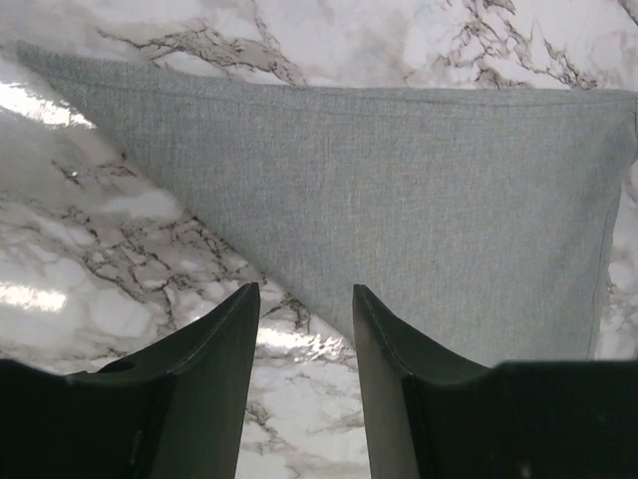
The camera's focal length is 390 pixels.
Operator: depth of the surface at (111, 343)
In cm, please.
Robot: I'd say 21.4 cm.
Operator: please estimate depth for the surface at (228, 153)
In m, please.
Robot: Approximately 0.218 m.
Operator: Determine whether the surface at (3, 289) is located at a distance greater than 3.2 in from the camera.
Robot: yes
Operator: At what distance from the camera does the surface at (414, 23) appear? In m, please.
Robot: 0.251 m from the camera.
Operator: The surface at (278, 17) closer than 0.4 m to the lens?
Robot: yes
